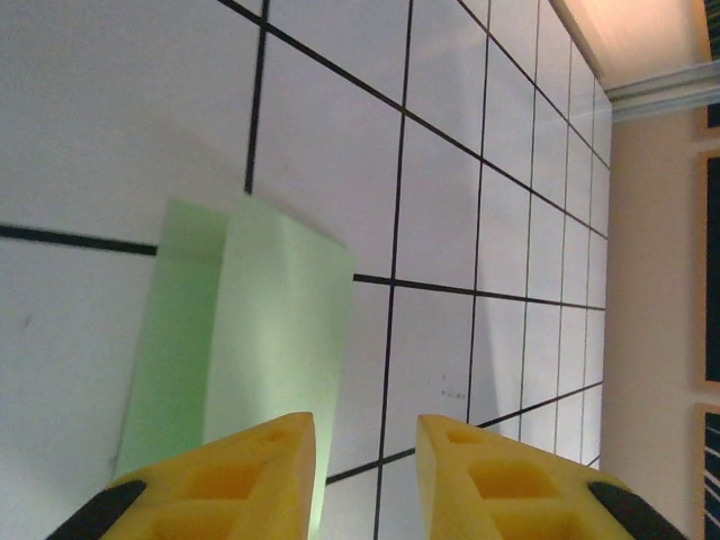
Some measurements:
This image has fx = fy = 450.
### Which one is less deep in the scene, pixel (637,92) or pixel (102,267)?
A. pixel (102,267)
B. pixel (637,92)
A

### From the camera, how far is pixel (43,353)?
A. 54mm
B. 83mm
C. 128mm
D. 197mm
C

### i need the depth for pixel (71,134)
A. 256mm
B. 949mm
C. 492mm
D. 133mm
D

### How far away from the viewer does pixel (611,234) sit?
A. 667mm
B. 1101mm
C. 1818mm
A

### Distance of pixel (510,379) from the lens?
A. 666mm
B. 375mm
B

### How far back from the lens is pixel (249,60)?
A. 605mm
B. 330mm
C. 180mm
C

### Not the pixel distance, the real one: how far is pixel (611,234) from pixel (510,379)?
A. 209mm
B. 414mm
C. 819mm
B

